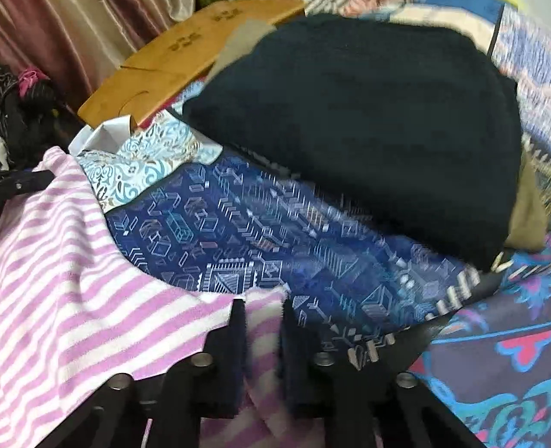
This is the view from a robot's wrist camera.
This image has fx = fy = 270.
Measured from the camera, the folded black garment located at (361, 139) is 0.135 meters away.
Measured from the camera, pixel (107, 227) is 0.160 meters away.
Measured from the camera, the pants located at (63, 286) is 0.112 meters away.
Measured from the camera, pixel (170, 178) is 0.187 meters away.
